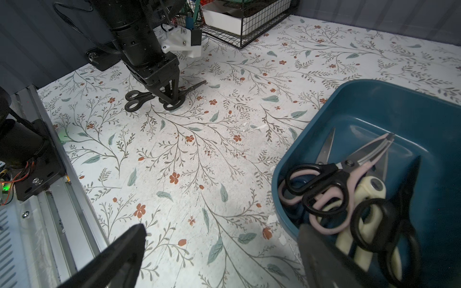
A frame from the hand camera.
### In this image, how far are the gripper's fingertips from the black-handled scissors at (396, 226)? No need to be exact. Reply in plain English.
0.20 m from the fingertips.

